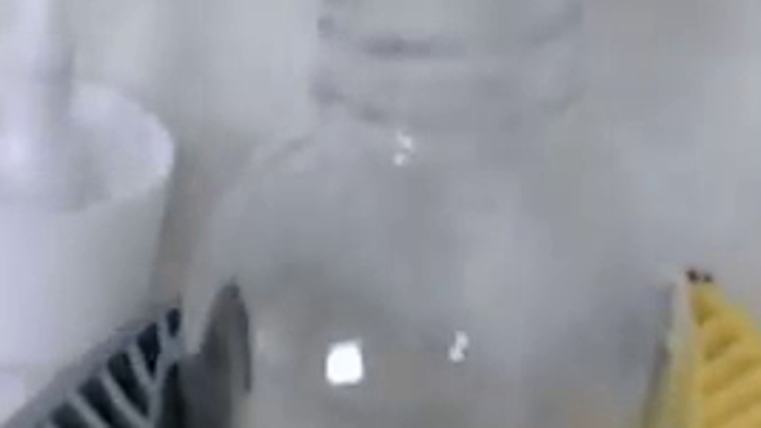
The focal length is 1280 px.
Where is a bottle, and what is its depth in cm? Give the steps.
Location: (426, 326)
Endpoints: (186, 359), (659, 359)
Size in pixels = 659 - 186 = 473 px
Physical size ≈ 5.0 cm
Distance = focal length × physical size / size in pixels = 1280 × 5.0 / 473 = 13.5 cm
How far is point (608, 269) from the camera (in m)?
0.14
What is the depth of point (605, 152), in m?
0.13
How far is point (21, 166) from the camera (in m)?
0.13
